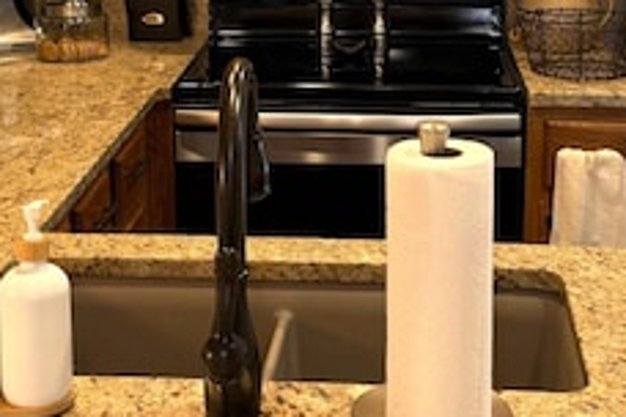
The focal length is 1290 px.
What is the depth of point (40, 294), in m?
1.319
